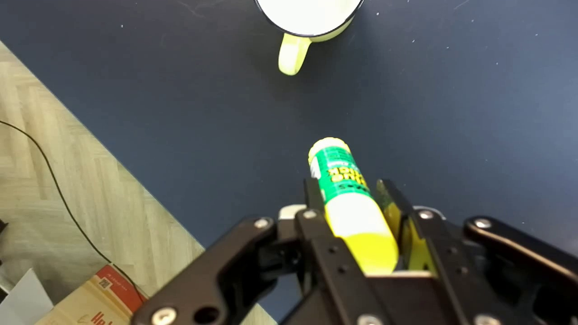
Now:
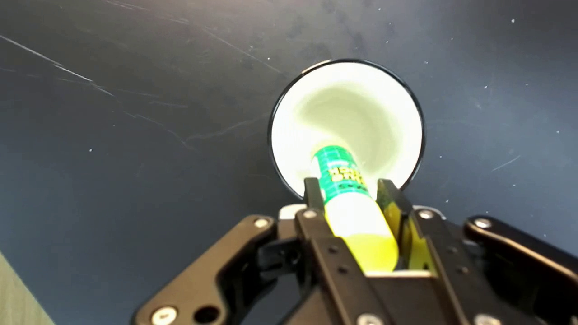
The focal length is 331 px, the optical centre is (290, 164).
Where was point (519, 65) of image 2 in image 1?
out of view
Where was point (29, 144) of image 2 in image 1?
[75, 26]
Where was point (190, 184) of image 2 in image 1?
[203, 47]
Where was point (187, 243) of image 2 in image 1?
[207, 95]
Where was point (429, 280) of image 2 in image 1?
on the gripper
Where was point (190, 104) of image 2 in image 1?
out of view
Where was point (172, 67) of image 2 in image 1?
out of view
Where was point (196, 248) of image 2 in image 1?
[214, 99]
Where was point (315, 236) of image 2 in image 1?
on the gripper
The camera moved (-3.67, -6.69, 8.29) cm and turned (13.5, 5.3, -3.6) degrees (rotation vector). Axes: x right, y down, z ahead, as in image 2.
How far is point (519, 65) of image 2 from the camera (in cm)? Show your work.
In image 1: out of view, so can't triangulate
Depth by eye ≈ 27.6 cm
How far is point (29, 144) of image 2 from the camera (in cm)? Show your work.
In image 1: (75, 26)
Lens distortion: small
With the camera's turn undone = (75, 26) rotated by (-13.5, -5.3, 3.6) degrees = (54, 91)
Disparity in y = 91 - 144 = -53 px
Pixels from centre = 91 - 164 = -73 px
Depth = (focal length * move down - pixels from centre * move ahead) / disparity = (331 * (-6.69) - (-73) * 8.29) / (-53) = (-2214.39 - (-605.17)) / (-53) = -1609.22 / (-53) = 30.4 cm
